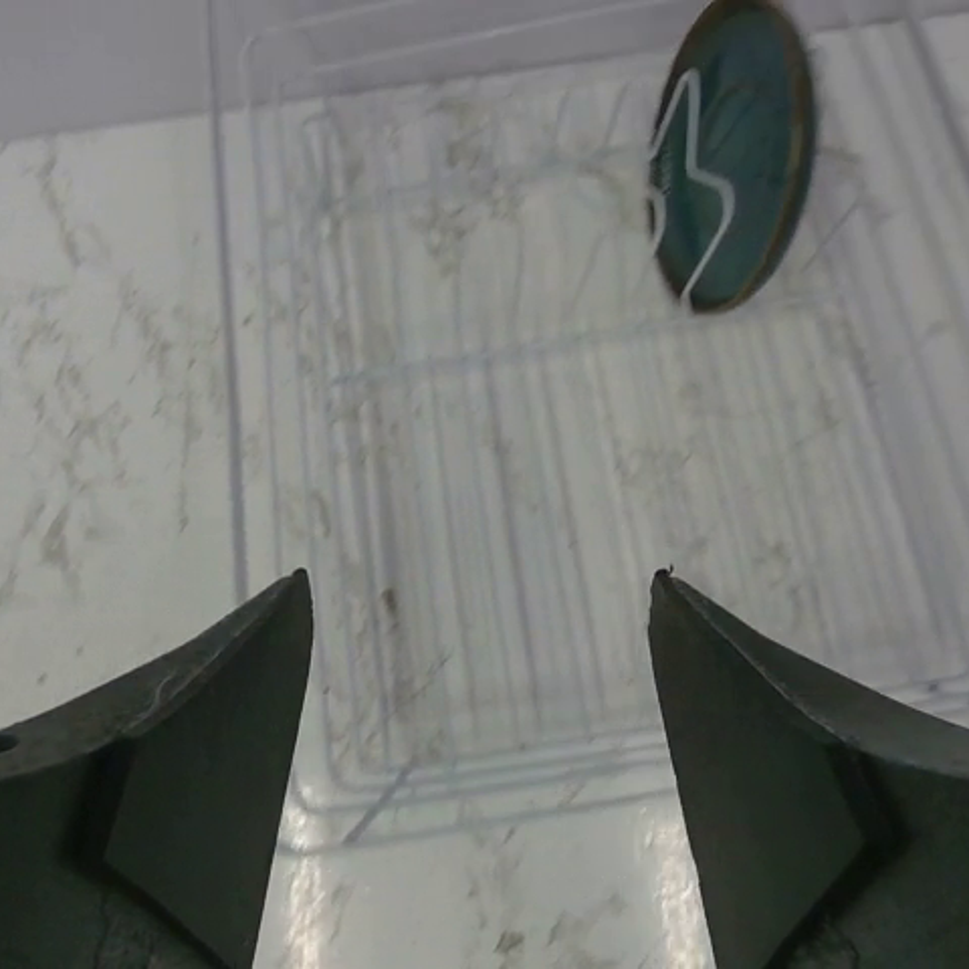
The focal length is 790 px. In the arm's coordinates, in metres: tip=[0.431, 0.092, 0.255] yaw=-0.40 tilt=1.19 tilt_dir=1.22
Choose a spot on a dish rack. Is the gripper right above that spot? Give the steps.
Dish rack: pixel (453, 404)
Spot straight below the gripper: (542, 691)
Offset right in the image: about -0.043 m
Offset up in the image: about 0.149 m
Image right, in the arm's axes = (cos(yaw), sin(yaw)) = (cos(-0.40), sin(-0.40)) = (0.921, -0.389)
Image up, in the arm's axes = (-sin(yaw), cos(yaw)) = (0.389, 0.921)
Move = offset right * image right + offset up * image up = -0.043 * (0.921, -0.389) + 0.149 * (0.389, 0.921) = (0.018, 0.154) m
Goal = tip + move = (0.431, 0.092) + (0.018, 0.154) = (0.449, 0.246) m
Length of the move = sqrt(0.018^2 + 0.154^2) = 0.155 m
Lined up (within 0.02 m)? 0.155 >= 0.02, so no
